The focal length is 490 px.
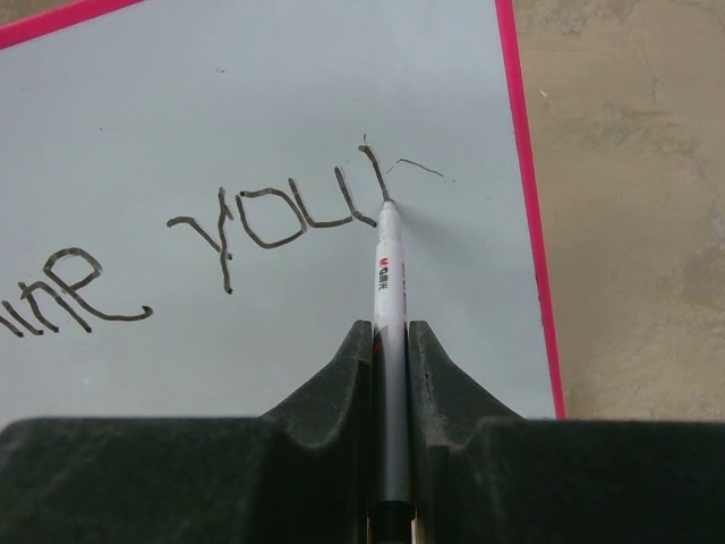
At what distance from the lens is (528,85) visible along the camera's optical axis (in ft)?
1.339

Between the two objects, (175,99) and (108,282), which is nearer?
(175,99)

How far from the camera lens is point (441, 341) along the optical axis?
0.236 metres

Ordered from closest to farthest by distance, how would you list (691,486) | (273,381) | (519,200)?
(691,486), (519,200), (273,381)

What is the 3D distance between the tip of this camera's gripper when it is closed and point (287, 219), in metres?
0.073

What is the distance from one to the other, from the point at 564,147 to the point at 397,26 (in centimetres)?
27.0

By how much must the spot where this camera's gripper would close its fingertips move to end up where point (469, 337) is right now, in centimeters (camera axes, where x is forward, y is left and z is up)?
(8.6, -4.3, -1.4)

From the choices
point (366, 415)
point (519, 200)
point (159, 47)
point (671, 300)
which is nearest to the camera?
point (366, 415)

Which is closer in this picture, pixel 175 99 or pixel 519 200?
pixel 175 99

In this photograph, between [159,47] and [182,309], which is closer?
[159,47]

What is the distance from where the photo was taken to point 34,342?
8.63 inches

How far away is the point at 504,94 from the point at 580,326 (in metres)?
0.224

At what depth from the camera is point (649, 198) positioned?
0.361m

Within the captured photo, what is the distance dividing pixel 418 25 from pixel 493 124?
0.044 metres

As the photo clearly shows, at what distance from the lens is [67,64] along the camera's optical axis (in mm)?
164

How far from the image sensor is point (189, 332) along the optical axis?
0.222m

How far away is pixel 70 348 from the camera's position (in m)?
0.222

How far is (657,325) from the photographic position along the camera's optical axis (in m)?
0.334

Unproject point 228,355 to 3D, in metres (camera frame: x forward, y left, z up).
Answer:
(0.231, 0.061, -0.038)

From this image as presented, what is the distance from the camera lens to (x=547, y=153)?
38.7cm

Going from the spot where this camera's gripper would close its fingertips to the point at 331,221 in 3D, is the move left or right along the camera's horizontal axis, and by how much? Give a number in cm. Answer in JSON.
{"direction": "left", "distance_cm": 2.1}

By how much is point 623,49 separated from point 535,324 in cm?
30.4

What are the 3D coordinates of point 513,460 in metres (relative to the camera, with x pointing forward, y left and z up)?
(0.031, -0.010, -0.012)

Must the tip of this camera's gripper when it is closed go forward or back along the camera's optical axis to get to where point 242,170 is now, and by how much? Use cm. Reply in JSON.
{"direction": "forward", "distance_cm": 3.7}

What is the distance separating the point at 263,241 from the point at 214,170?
33mm

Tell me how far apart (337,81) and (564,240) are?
0.256 meters

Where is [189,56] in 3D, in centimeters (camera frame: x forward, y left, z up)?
(16.5, 5.6, 7.0)
